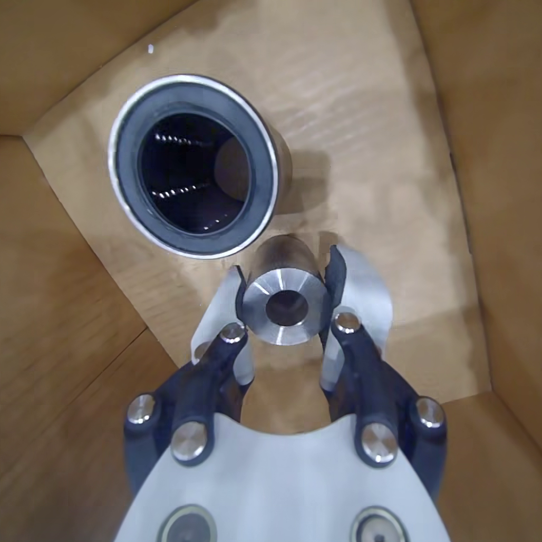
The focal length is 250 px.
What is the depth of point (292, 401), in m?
0.196
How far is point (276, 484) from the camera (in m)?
0.050
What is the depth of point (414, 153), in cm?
12.4
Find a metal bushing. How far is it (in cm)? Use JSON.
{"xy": [200, 173], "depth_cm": 11.3}
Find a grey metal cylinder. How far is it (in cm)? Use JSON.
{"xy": [286, 300], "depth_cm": 10.3}
